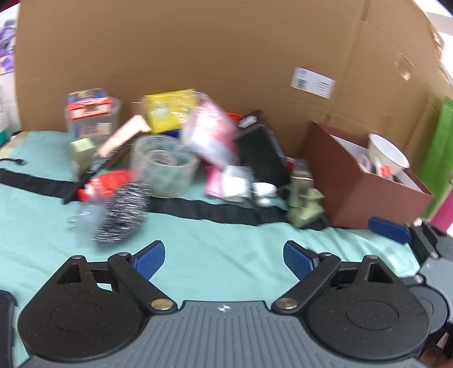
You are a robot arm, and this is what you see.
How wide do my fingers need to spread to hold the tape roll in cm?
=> Width-wise, the tape roll comes in at 8.7 cm.
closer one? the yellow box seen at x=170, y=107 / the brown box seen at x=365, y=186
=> When the yellow box seen at x=170, y=107 and the brown box seen at x=365, y=186 are compared by distance to the camera, the closer is the brown box.
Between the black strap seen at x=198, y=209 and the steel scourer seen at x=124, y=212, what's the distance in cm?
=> Measured point to point, the black strap and the steel scourer are 9.6 cm apart.
